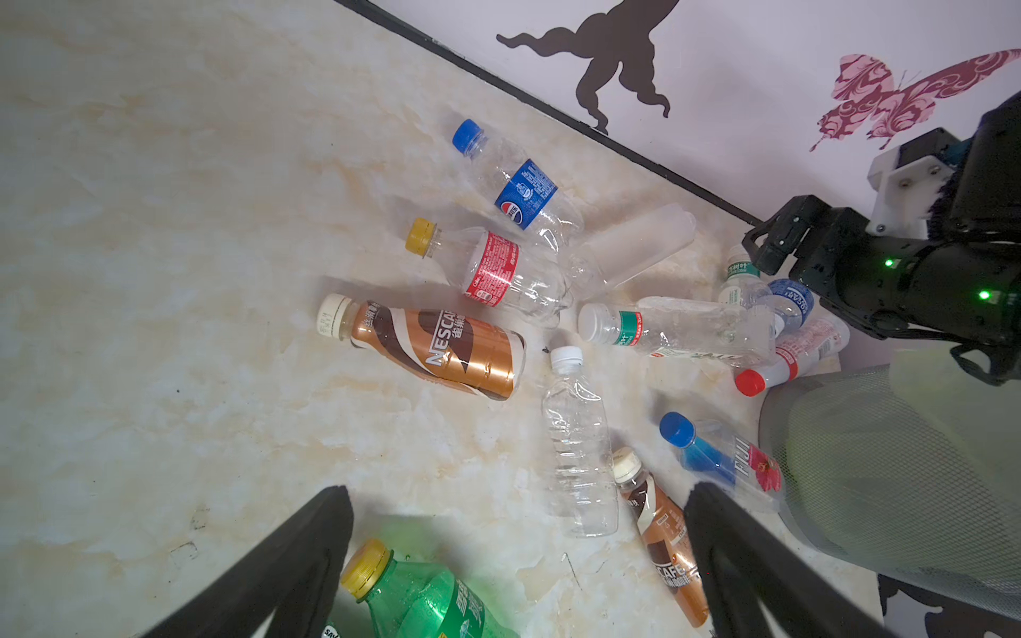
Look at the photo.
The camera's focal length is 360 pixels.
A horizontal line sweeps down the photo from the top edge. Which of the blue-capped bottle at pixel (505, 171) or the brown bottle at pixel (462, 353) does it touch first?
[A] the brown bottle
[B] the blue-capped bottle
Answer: B
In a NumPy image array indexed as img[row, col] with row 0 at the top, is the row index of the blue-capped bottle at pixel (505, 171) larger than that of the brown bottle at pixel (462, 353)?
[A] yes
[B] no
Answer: B
